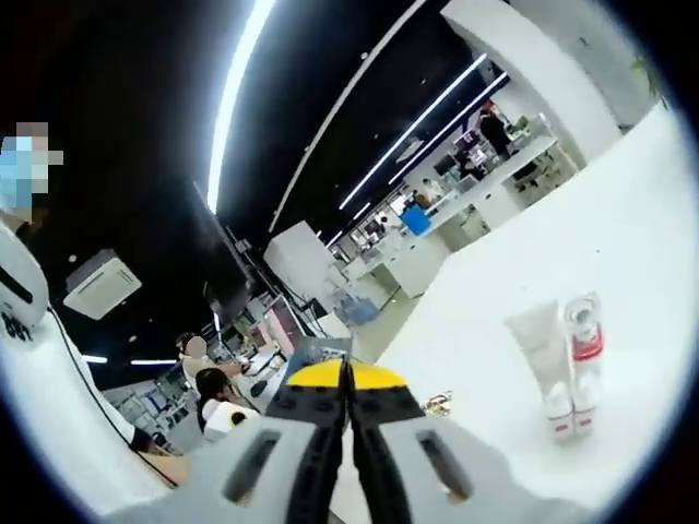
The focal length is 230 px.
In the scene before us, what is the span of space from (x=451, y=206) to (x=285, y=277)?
139.98 inches

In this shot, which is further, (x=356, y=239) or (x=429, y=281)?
(x=356, y=239)

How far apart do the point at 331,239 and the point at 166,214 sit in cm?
402.7

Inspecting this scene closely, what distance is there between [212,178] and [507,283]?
241.3 cm

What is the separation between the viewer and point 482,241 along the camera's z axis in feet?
3.113

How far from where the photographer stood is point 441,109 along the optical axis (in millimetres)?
3949

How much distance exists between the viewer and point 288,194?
377.0cm

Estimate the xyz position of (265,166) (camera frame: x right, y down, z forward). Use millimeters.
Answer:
(-1103, -1279, 2787)

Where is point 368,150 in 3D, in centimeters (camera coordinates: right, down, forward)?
(42.1, -219.1, 415.6)

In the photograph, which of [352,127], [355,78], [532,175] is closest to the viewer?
[355,78]

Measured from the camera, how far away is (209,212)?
1.729 ft

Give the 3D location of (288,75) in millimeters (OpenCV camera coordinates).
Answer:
(-564, -1787, 1624)

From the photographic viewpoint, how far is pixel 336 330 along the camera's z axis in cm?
219.9

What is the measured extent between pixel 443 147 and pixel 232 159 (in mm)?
4733

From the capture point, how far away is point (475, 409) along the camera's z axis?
10.79 inches

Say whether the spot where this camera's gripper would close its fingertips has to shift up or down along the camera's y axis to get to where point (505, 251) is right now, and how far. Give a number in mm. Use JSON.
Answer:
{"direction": "up", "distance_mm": 87}

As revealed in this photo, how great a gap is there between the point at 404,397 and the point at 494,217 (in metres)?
2.376

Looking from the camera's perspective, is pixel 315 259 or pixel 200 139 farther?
pixel 315 259

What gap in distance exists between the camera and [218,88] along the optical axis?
1.257m

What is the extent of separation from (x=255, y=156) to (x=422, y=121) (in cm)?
364.4

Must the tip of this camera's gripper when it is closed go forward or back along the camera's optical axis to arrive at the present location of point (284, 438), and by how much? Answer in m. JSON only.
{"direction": "back", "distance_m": 0.076}

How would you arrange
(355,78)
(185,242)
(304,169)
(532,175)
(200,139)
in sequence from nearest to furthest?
(200,139) < (355,78) < (532,175) < (185,242) < (304,169)

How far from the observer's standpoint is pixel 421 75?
2.606 m

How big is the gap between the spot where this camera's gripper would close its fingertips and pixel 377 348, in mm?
2652

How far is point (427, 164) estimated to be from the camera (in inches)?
200.49

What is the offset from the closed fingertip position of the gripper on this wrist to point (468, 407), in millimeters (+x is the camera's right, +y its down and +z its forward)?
(195, 196, 164)

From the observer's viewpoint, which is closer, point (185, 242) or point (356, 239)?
point (185, 242)
